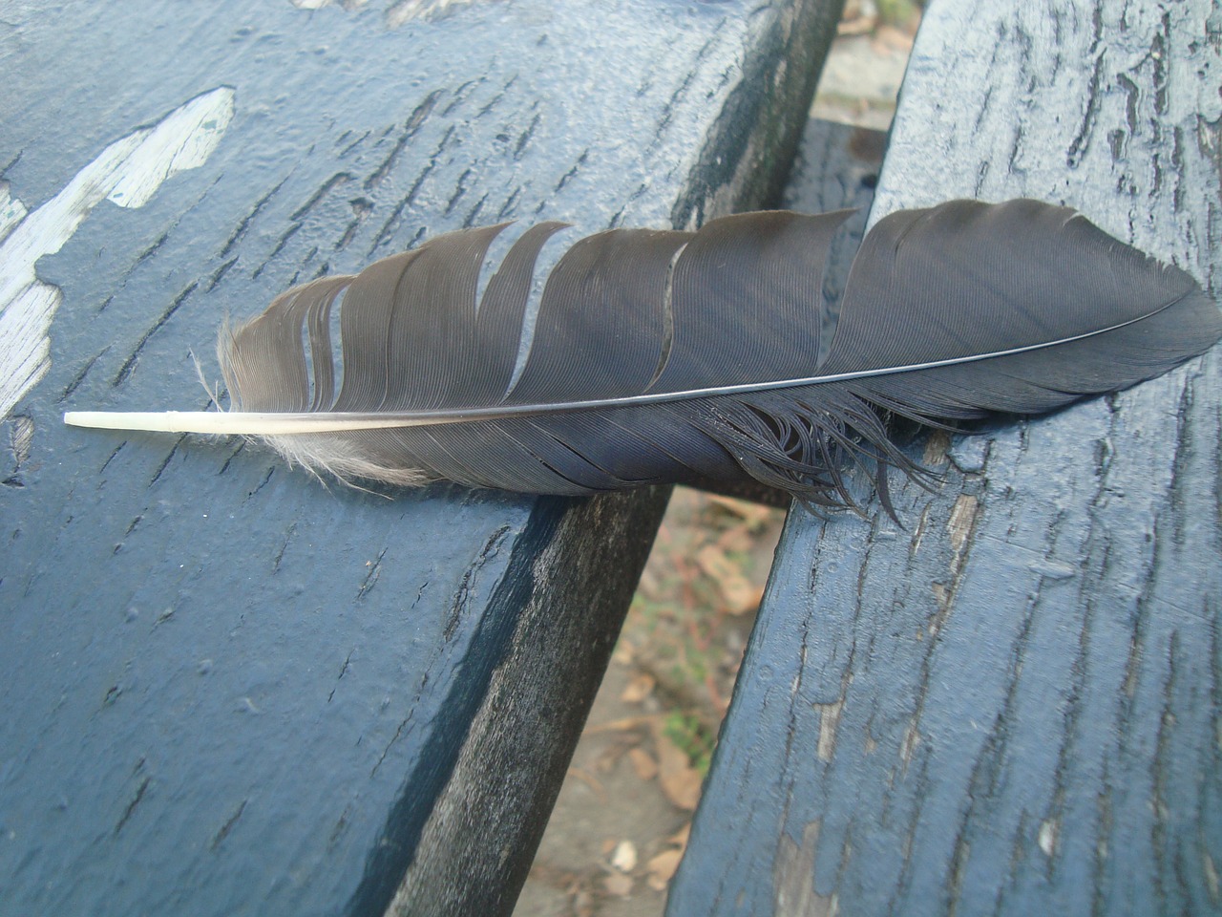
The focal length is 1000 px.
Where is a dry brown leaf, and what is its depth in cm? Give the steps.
Position in the image: (676, 773)
Edges: (658, 730), (692, 810)
Apparent span = sqrt((692 - 658)**2 + (810 - 730)**2) = 87 px
Physical span ~ 4.5 cm
Distance = focal length * physical span / apparent span = 1000 * 4.5 / 87 = 51.7 cm
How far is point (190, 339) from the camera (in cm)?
28.8
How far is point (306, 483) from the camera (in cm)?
27.1
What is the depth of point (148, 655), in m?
0.251
